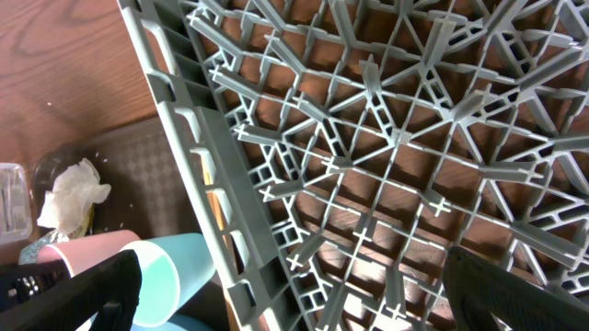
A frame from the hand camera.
If the camera image is displayed rotated a half-turn, which side, left or right, would the pink cup seen at (x=86, y=251) be on relative to the light-blue cup seen at (x=175, y=258)?
Options: right | left
right
Which sideways nudge to the pink cup seen at (x=86, y=251) is the risky one with the light-blue cup seen at (x=175, y=258) nearby, left or right from the camera's view?
Options: left | right
right
